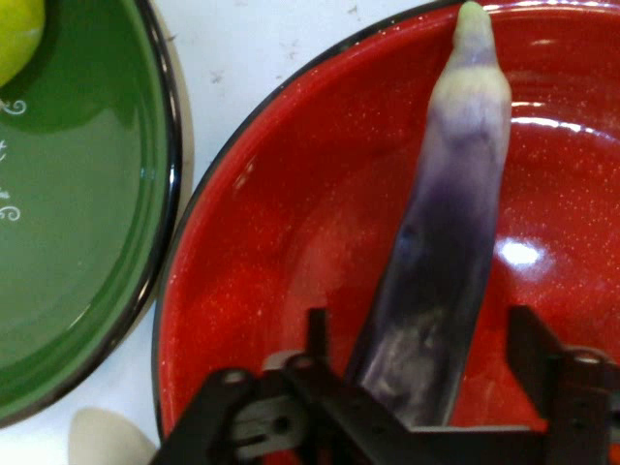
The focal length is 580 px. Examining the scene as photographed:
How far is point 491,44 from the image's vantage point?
0.173 metres

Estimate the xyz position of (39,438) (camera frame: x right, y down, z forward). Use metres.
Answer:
(-0.116, 0.089, 0.253)

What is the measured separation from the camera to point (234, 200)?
20.5 cm

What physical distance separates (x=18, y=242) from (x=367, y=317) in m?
0.151

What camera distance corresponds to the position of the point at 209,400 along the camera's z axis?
12.1 cm

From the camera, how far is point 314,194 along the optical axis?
0.732ft

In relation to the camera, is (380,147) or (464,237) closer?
(464,237)

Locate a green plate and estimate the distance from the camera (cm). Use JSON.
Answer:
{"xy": [87, 224], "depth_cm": 23.9}

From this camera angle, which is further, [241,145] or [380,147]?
[380,147]

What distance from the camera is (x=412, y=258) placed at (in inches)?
7.16

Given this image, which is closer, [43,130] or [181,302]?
[181,302]

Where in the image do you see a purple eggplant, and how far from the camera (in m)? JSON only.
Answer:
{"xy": [446, 251], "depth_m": 0.179}

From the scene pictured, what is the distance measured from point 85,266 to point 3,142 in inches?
2.49

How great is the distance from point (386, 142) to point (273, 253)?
60 mm

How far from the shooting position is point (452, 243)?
0.583 ft

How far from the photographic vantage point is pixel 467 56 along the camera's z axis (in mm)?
173

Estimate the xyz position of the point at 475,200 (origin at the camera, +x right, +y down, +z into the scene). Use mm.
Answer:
(49, -9, 174)

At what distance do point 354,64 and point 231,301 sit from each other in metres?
0.098

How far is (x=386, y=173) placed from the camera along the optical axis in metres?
0.220

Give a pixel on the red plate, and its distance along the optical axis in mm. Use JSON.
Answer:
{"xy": [291, 224], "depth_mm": 226}
